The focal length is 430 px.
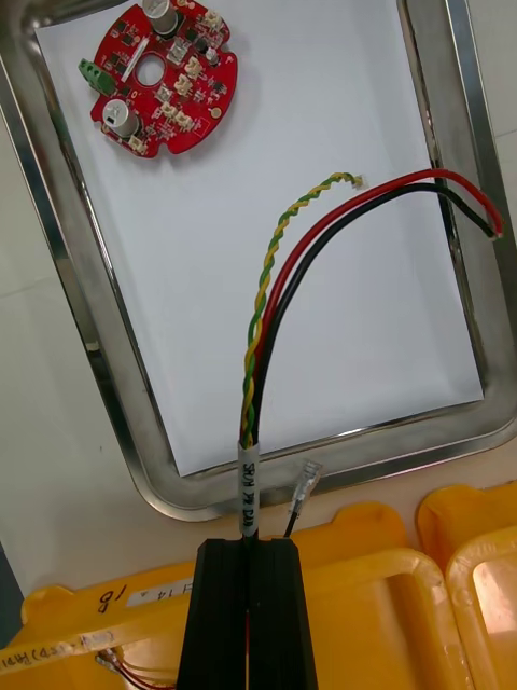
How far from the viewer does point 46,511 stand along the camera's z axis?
0.32 metres

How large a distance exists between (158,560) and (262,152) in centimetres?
29.7

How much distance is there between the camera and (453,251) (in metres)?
0.27

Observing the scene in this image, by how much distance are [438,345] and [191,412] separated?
0.559 ft

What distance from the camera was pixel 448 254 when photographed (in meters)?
0.27

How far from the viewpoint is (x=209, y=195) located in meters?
0.27

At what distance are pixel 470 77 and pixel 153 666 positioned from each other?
45.0 cm

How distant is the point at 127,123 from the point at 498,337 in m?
0.25

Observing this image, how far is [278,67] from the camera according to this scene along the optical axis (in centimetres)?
25.2

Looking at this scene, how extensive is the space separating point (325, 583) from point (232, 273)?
192mm

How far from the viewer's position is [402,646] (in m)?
0.32

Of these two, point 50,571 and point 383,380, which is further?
point 50,571

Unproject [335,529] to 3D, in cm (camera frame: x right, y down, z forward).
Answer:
(5.9, 12.8, 29.2)

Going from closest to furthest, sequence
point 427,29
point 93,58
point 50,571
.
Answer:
point 427,29, point 93,58, point 50,571

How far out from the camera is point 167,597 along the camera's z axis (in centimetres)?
26.6

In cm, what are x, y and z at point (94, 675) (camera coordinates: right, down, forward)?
(-12.2, 26.0, 33.1)

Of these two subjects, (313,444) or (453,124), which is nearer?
(453,124)

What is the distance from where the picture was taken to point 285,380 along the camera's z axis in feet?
0.94

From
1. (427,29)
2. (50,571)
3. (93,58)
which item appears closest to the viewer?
(427,29)

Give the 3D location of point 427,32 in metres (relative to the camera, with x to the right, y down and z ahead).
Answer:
(0.100, -0.175, 0.235)

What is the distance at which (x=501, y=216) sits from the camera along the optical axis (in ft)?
0.77

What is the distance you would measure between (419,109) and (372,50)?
1.75 inches

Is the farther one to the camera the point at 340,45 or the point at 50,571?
the point at 50,571
